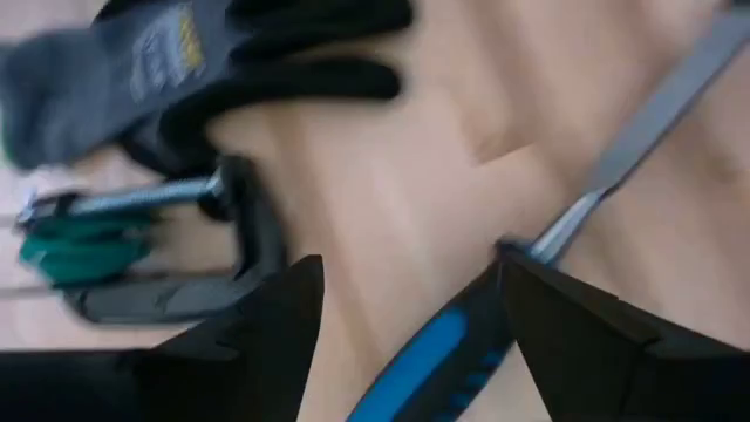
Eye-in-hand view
### Sideways move to line up with the blue handle located at (428, 356), please.
From here, 0.4 in right.

### What's the approach-axis offset to the blue handle located at (428, 356) from the fingertips?
Approximately 0.7 in.

### Up or down, going by the wrist camera, to point the end effector at the blue handle located at (428, 356)?
Go down to aim at the blue handle located at (428, 356).

